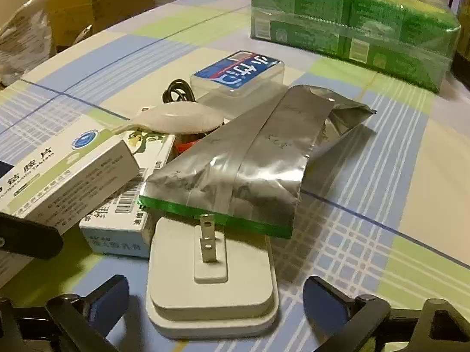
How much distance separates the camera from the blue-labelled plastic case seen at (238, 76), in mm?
It's roughly 267 mm from the lens.
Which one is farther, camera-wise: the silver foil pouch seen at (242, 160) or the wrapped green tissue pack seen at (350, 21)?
Probably the wrapped green tissue pack.
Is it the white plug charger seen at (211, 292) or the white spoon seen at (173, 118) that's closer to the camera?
The white plug charger.
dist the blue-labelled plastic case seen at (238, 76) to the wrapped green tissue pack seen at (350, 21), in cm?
I get 18.0 cm.
